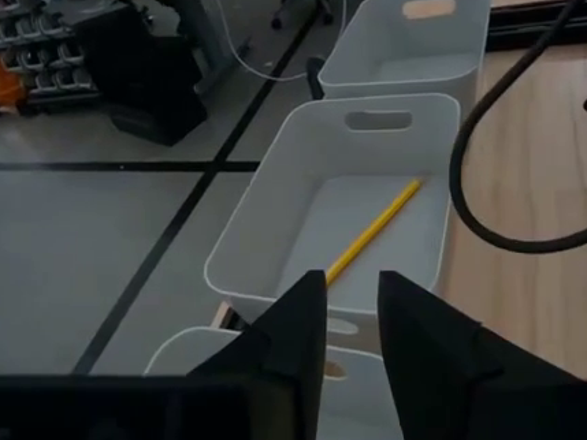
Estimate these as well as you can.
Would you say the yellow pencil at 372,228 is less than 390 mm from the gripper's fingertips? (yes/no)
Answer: Yes.
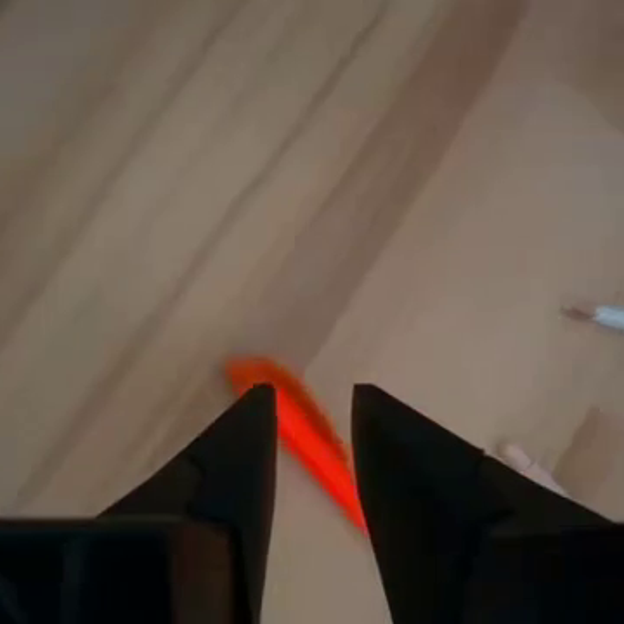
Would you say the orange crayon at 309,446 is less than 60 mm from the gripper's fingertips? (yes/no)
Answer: No.
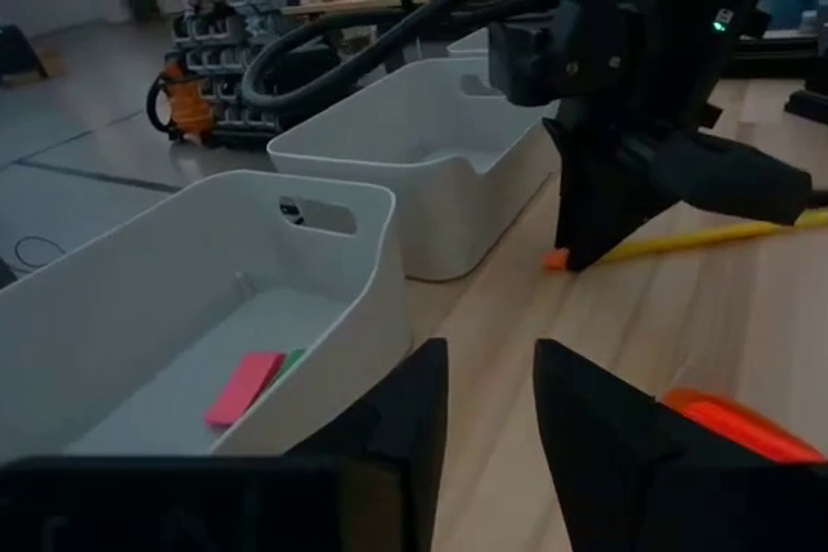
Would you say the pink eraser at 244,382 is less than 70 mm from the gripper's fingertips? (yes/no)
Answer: No.
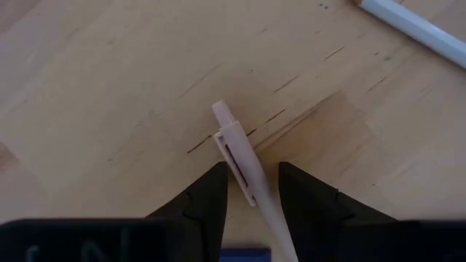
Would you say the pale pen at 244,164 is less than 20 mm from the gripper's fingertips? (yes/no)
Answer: Yes.
